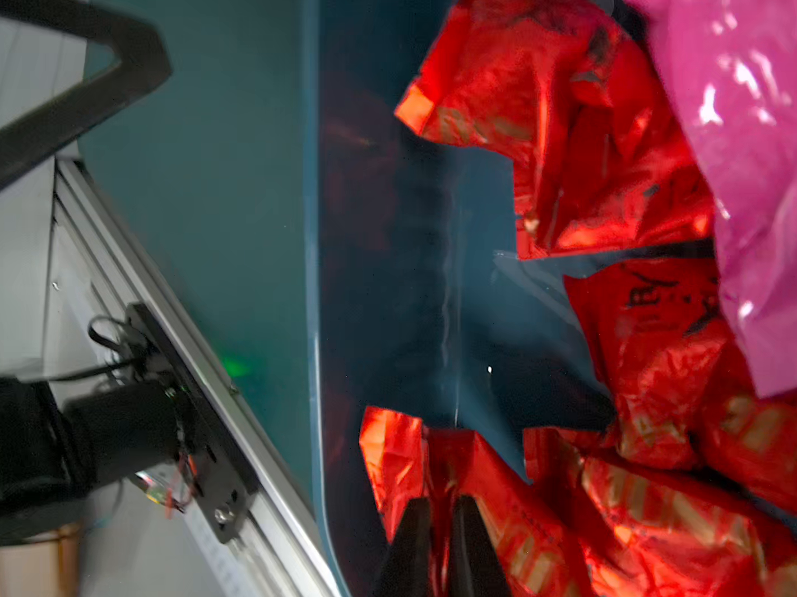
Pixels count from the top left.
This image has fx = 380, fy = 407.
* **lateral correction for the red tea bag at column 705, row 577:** right
